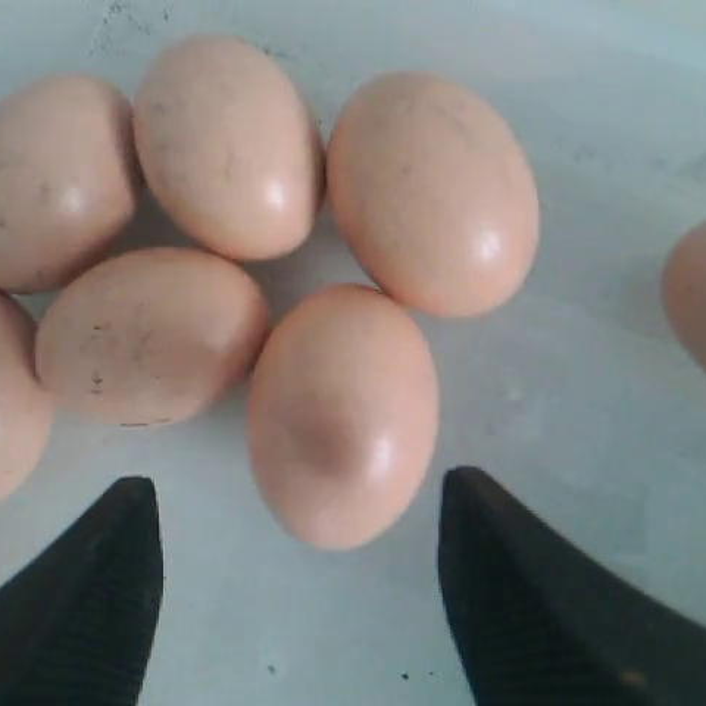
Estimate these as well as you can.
Input: Find the depth of the brown egg located at column 430, row 177. Report lengths in inches. Format: JSON
Output: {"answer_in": 5.8}
Input: Robot, how far up or down in your own frame do you need to shift to line up with the brown egg located at column 430, row 177? Report lengths in inches. Format: JSON Positive means down.
Output: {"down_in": -2.0}
Input: If the gripper were to line up with the brown egg located at column 430, row 177, would it shift left or right? Format: JSON
Output: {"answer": "right"}
